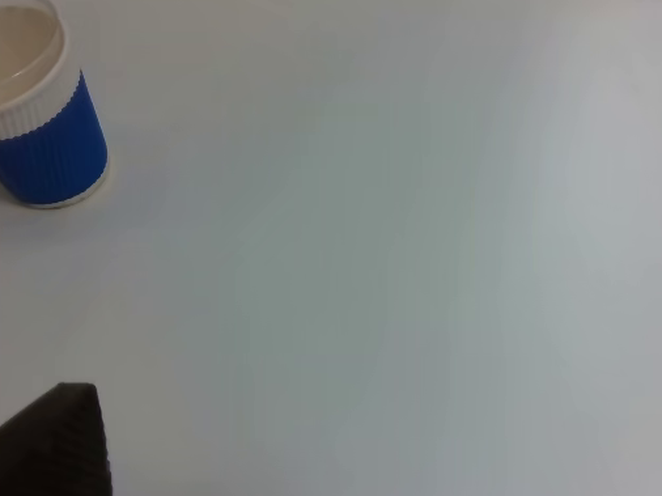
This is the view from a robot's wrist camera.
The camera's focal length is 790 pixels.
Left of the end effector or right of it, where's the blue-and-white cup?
left

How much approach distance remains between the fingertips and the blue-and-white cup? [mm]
280 millimeters

